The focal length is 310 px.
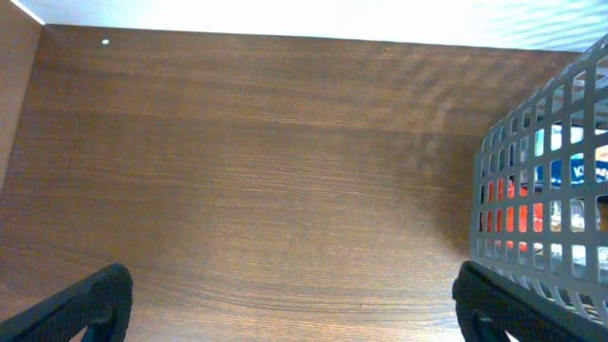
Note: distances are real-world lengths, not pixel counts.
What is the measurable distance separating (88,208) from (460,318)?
51.6 cm

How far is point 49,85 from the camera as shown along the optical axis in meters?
0.489

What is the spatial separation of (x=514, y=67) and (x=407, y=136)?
21.0 cm

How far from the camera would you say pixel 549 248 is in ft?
0.845

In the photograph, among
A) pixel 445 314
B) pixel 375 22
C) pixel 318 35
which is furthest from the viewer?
pixel 318 35

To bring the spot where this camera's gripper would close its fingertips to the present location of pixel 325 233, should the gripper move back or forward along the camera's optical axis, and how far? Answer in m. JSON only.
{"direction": "forward", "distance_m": 0.344}

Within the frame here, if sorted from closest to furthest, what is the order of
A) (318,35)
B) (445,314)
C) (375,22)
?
(445,314) < (375,22) < (318,35)

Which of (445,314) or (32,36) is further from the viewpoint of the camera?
(32,36)

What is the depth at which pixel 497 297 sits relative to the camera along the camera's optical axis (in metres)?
0.068

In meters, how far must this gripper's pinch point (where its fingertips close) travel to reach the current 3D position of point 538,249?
0.293

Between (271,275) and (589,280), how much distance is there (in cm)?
33.5

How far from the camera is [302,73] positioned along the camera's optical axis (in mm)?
487

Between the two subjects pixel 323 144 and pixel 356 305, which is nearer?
pixel 356 305

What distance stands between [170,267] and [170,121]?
0.716ft

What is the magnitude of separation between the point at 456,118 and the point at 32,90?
2.193 feet

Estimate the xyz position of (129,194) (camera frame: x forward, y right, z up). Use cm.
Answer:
(45.4, -26.1, -3.3)

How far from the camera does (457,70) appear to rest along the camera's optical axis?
1.585 ft

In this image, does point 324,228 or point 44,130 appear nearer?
point 324,228

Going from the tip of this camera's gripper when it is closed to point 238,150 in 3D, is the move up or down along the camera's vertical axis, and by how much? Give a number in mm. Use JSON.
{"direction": "up", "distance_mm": 65}

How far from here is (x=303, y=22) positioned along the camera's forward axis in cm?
46.4

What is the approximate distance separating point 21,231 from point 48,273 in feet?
0.253

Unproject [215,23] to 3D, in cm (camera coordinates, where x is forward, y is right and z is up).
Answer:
(48.1, -14.2, 23.3)

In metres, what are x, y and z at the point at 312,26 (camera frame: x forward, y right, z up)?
(0.473, 0.010, 0.224)

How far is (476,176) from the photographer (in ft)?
1.458

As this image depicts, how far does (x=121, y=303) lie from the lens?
0.270 ft

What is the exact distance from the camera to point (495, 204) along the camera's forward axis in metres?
0.370

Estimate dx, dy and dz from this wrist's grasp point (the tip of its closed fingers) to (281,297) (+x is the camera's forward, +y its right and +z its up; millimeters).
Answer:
(328, -32, -140)
